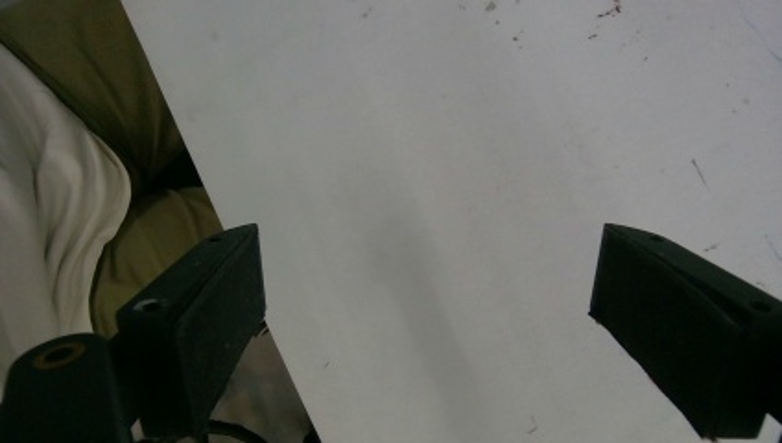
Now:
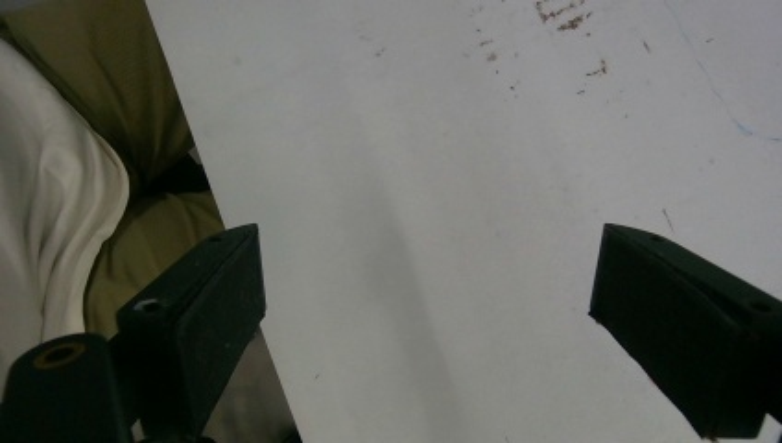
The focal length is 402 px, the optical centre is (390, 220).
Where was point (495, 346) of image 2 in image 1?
[514, 321]
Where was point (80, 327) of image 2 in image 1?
[87, 329]
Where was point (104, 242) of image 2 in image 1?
[105, 245]
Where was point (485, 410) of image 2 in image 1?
[508, 390]
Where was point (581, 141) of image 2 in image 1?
[596, 91]
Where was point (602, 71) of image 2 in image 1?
[615, 10]
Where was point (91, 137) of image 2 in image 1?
[89, 138]
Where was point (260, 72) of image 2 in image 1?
[242, 48]
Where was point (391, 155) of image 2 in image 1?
[388, 124]
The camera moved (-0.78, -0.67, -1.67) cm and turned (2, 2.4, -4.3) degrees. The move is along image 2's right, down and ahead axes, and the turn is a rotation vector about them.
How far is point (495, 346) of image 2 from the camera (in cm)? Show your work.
Same point in image 1: (514, 321)
Lens distortion: small
Without the rotation = (514, 321) rotated by (-2, -2.4, 4.3) degrees = (489, 343)
Parallax in x = 489 − 495 = -6 px, too small to triangulate
Depth ≈ 22.1 cm
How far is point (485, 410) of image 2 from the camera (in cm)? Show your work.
Same point in image 1: (508, 390)
Lens distortion: small
Without the rotation = (508, 390) rotated by (-2, -2.4, 4.3) degrees = (478, 413)
Parallax in x = 478 − 485 = -7 px, too small to triangulate
Depth ≈ 21.6 cm
